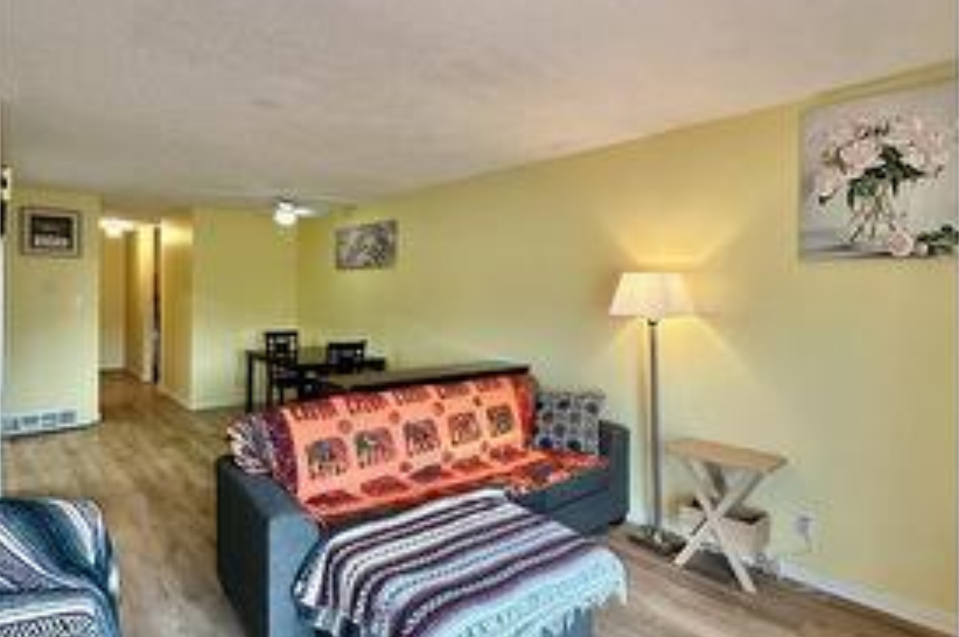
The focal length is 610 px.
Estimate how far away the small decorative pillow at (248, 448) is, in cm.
249.2
